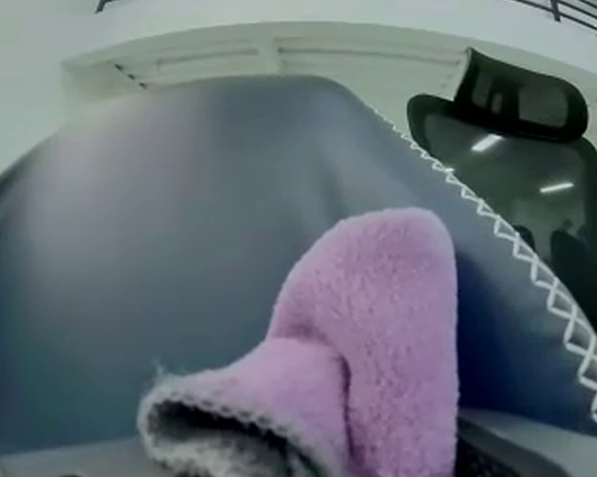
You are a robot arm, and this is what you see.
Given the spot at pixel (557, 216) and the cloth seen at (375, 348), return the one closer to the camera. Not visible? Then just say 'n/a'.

the cloth seen at (375, 348)

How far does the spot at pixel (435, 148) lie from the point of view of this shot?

451 mm

